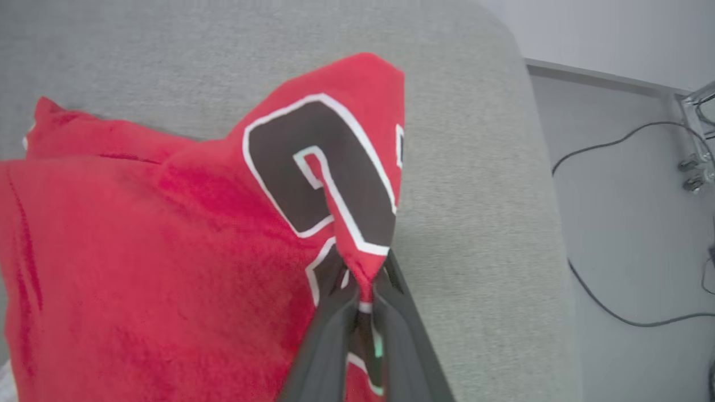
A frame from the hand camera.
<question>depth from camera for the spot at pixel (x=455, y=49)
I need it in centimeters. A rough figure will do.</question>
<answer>25 cm.</answer>
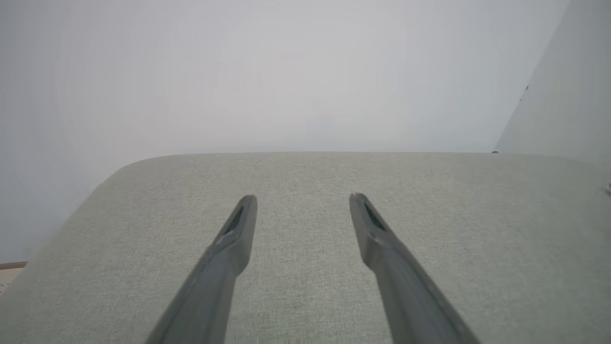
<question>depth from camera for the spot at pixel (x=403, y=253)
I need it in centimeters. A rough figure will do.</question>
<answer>7 cm.</answer>
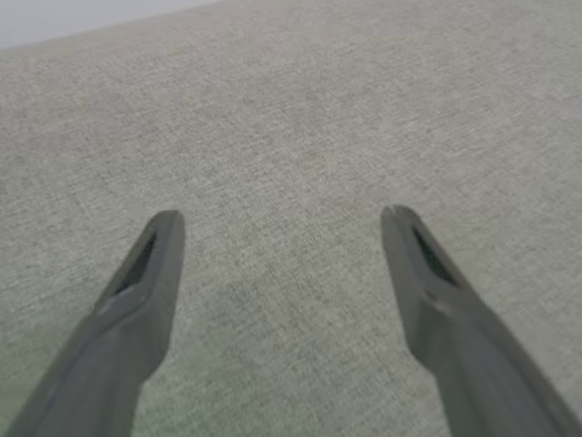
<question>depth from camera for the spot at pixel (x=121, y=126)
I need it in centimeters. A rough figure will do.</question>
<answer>19 cm.</answer>
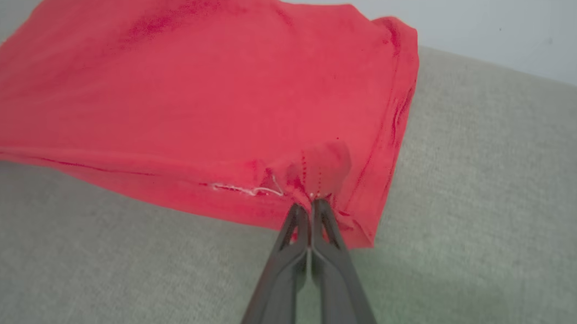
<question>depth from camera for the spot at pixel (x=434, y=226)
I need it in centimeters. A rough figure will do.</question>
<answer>17 cm.</answer>
